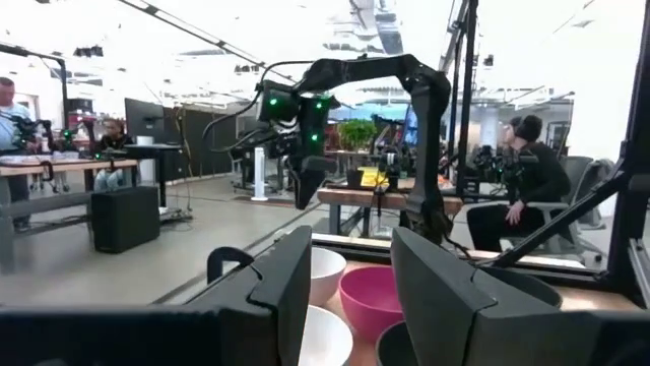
Less than 2 metres between the lens and point (187, 226)? -> Nope.
Camera-to-point (391, 45) range? Tell me briefly. -> That's 4.60 metres.
what is distance between point (592, 58) and point (187, 226)
Tell me briefly. -> Roughly 5.03 metres in a straight line.
Is point (21, 218) at less than 1.2 metres from the camera? -> Nope.
From the camera's viewpoint, is point (534, 92) closer in than point (345, 287)? -> Nope.
